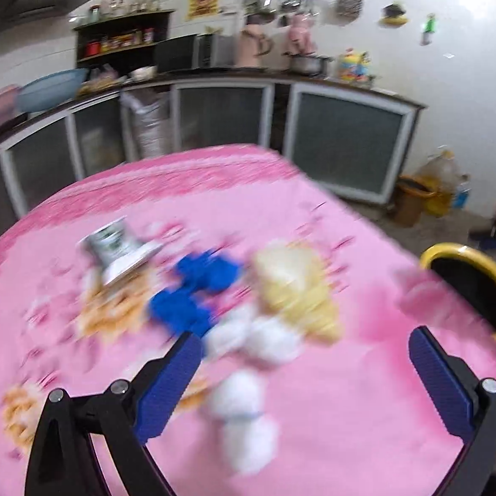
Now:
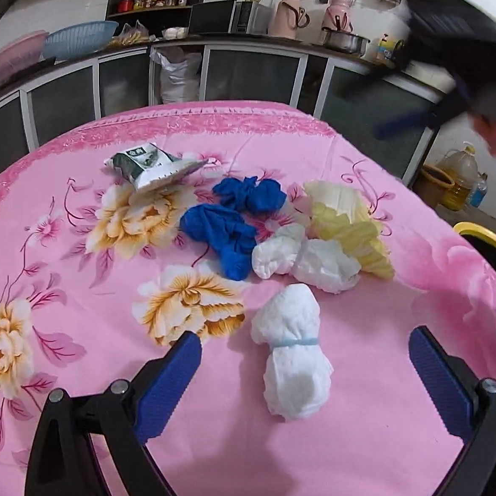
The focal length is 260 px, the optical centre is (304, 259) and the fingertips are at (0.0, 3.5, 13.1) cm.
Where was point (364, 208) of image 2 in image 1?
[316, 268]
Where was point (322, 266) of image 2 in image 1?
[267, 344]
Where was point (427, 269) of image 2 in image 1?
[381, 320]
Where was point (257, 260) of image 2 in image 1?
[209, 345]
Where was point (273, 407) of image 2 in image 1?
[229, 467]
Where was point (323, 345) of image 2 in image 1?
[272, 412]
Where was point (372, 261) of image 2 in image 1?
[320, 326]
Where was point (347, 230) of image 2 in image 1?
[291, 302]
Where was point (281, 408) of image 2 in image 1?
[234, 468]
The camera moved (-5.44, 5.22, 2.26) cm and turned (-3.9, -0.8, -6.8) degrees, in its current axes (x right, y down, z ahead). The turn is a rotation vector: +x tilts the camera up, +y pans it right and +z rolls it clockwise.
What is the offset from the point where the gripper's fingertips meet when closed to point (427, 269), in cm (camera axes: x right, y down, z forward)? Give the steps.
In image 1: (381, 320)
Lens distortion: too large to triangulate
Depth by eye: about 27.9 cm
Right of the camera: about 14.3 cm
Down from the camera: about 1.2 cm
From the fingertips = (right, down, depth) - fingertips = (14.3, 1.2, 27.9) - (0.0, 3.5, 13.1) = (14.3, -2.3, 14.8) cm
Is that point where the fingertips would close? no
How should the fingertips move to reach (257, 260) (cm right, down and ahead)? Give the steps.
In image 1: (209, 345)
Lens distortion: too large to triangulate
Depth by eye: about 20.3 cm
Right of the camera = (x - centre x) * depth / focal length = (257 - 304) * 20.3 / 260 = -3.7 cm
Down from the camera = (y - centre y) * depth / focal length = (260 - 259) * 20.3 / 260 = 0.1 cm
From the fingertips = (right, down, depth) - fingertips = (-3.7, 0.1, 20.3) - (0.0, 3.5, 13.1) = (-3.7, -3.4, 7.2) cm
Is that point where the fingertips would close? no
